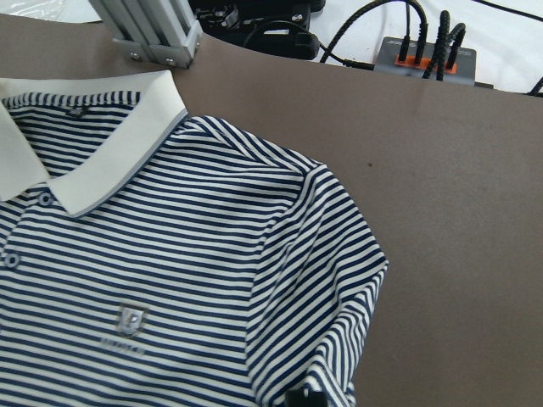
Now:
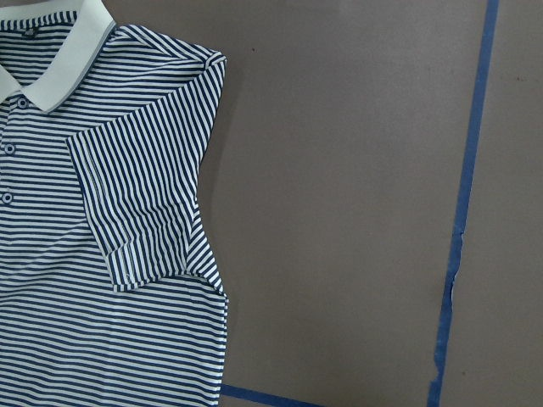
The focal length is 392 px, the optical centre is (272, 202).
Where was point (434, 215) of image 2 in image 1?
out of view
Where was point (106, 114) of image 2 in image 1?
[156, 228]
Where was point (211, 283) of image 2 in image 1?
out of view
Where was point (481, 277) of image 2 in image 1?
out of view
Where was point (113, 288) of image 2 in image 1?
out of view
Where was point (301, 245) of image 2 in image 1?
out of view
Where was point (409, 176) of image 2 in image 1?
out of view
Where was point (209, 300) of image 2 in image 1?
out of view
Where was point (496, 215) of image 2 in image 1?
out of view
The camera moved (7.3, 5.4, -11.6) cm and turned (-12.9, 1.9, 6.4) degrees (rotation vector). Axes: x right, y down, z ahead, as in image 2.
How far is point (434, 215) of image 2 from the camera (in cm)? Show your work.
In image 1: out of view, so can't triangulate
Estimated depth ≈ 35.3 cm
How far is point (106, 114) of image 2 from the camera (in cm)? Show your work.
In image 1: (156, 228)
Lens distortion: small
With the camera's turn undone = (156, 228) rotated by (12.9, -1.9, -6.4) degrees = (140, 153)
Disparity in y = 153 - 114 = 39 px
Pixels from centre = 153 - 202 = -49 px
Depth = (focal length · move down - pixels from centre · move ahead) / disparity = (392 · 5.4 - (-49) · (-11.6)) / 39 = (2116.8 - 568.4) / 39 = 1548.4 / 39 = 39.7 cm
